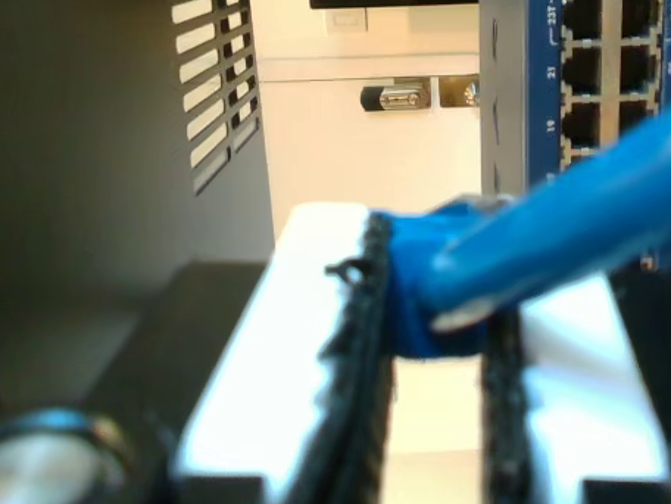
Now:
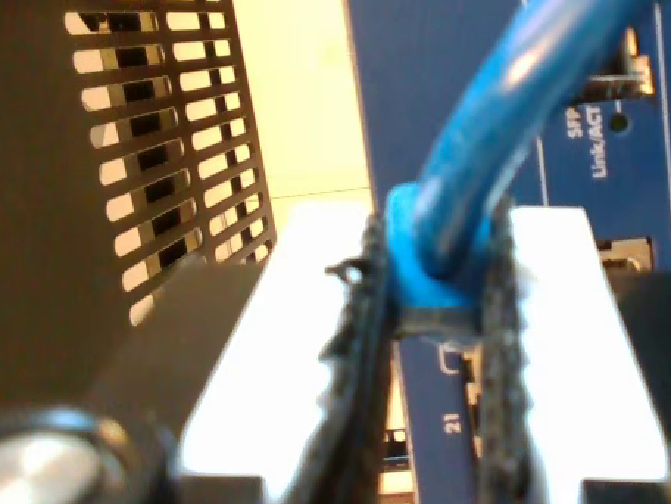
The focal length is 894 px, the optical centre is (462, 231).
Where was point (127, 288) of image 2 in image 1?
[178, 80]
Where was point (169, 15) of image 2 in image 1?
out of view
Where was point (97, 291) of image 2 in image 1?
[164, 75]
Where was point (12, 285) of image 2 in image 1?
[124, 52]
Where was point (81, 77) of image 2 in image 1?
out of view
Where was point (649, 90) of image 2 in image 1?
out of view
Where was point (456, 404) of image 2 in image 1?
[554, 62]
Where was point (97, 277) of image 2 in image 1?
[164, 65]
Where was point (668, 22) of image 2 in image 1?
out of view
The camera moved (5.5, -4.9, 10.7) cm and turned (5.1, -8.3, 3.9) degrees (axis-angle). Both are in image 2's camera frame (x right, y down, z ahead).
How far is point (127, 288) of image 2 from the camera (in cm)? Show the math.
Match in image 1: (178, 80)
Lens distortion: small
With the camera's turn undone = (178, 80) rotated by (-5.1, 8.3, -3.9) degrees = (311, 179)
Parallax in x = 311 − 127 = 184 px
Pixels from centre = 311 − 462 = -151 px
Depth = (focal length × move right − pixels from centre × move ahead) ÷ parallax = (894 × 5.5 − (-151) × 10.7) ÷ 184 = (4917 − (-1615.7)) ÷ 184 = 6532.7 ÷ 184 = 35.5 cm
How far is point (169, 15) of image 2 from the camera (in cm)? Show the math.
Match in image 1: out of view, so can't triangulate
Estimated depth ≈ 42.9 cm
